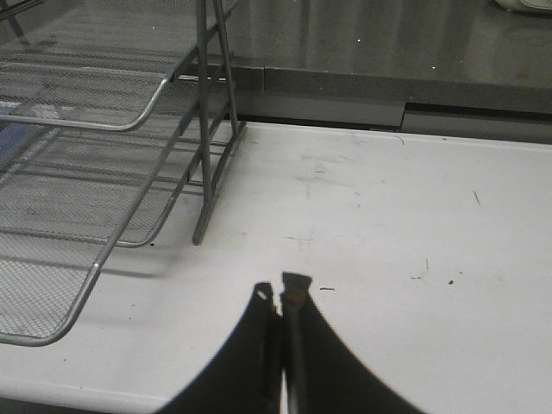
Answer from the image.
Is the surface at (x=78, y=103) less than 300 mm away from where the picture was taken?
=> no
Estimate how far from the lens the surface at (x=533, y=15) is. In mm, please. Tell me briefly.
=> The surface at (x=533, y=15) sits 921 mm from the camera.
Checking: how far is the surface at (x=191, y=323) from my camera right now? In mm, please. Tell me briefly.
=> In camera coordinates, the surface at (x=191, y=323) has a depth of 398 mm.
